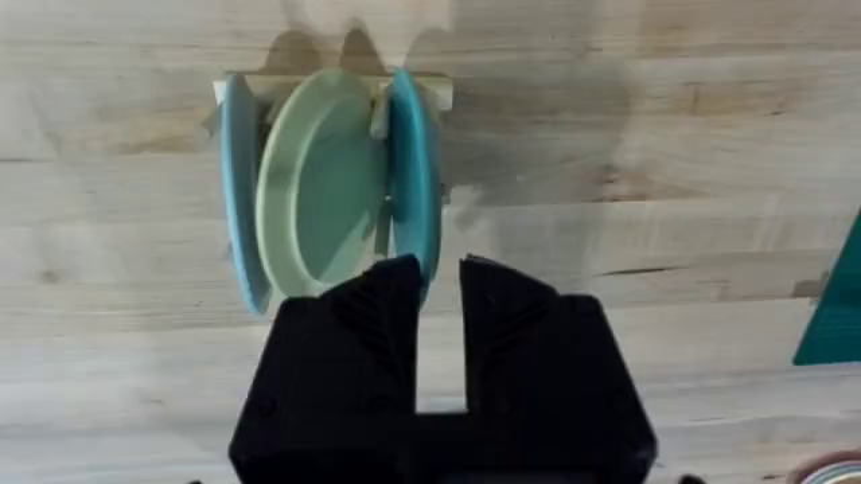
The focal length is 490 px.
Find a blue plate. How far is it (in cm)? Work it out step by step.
Location: (240, 114)
Edge pixels: (236, 74), (251, 309)
Size in pixels = sqrt((251 - 236)^2 + (309 - 74)^2) = 235 px
Physical size ≈ 10.1 cm
Depth = focal length * physical size / size in pixels = 490 * 10.1 / 235 = 21.1 cm
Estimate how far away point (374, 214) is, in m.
0.259
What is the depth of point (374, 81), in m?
0.264
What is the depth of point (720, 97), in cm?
29.1
